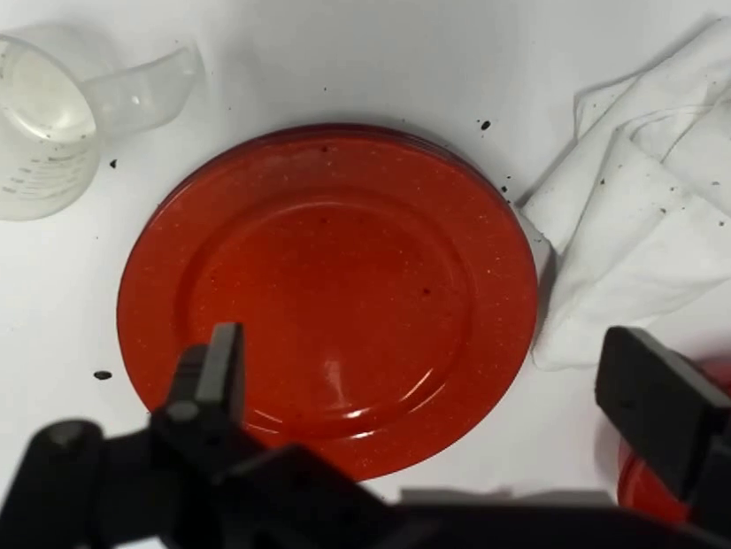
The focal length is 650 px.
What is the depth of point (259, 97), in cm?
36.2
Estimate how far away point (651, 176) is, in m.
0.37
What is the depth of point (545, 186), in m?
0.39
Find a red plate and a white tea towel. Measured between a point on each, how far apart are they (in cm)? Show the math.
Red plate: pixel (337, 238), depth ~ 39.2 cm
White tea towel: pixel (668, 207), depth ~ 36.8 cm
Difference across the image ~ 18.6 cm
Depth difference = 39.2 - 36.8 = 2.4 cm
Straight-line distance = sqrt(difference across the image**2 + depth difference**2) = sqrt(18.6**2 + 2.4**2) = 18.8 cm
